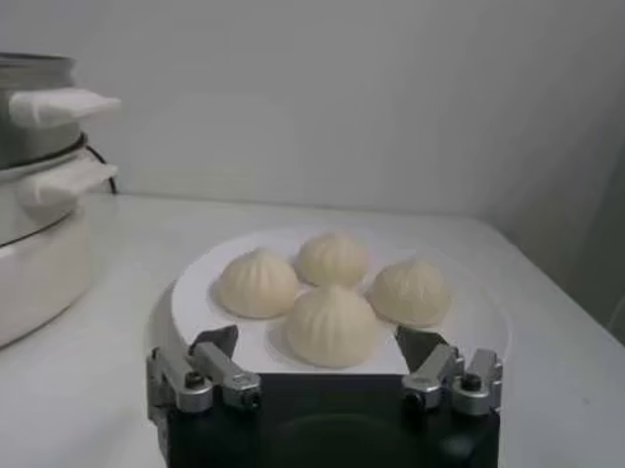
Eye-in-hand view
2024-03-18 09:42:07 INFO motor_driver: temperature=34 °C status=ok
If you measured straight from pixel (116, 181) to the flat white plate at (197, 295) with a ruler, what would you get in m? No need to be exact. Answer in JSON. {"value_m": 0.39}
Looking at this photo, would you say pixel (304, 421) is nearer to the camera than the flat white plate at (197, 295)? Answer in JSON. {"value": true}
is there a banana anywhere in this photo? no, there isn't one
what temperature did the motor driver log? 34 °C
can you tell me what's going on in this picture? a gripper is facing a white plate of pale, pleated buns on a white surface, with part of a stacked pot with white handles off to the left.
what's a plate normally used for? holding or serving food
